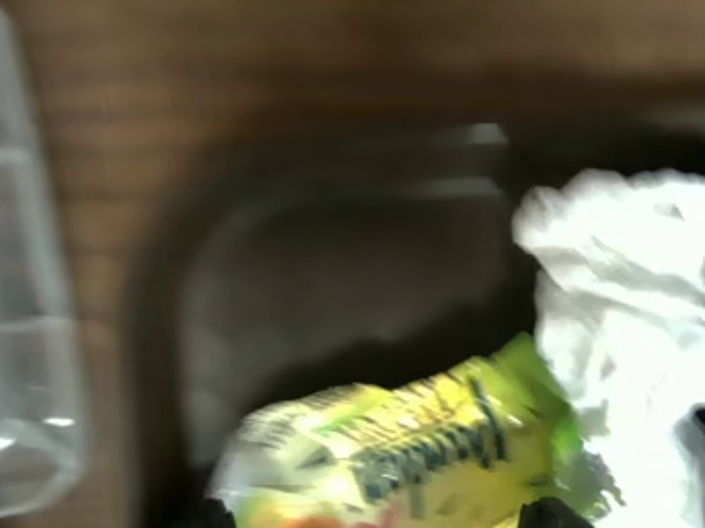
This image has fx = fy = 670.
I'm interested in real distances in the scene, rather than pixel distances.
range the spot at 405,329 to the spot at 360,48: 75 mm
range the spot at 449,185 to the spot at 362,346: 47 mm
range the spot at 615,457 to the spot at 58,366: 141 mm
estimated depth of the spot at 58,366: 179 mm
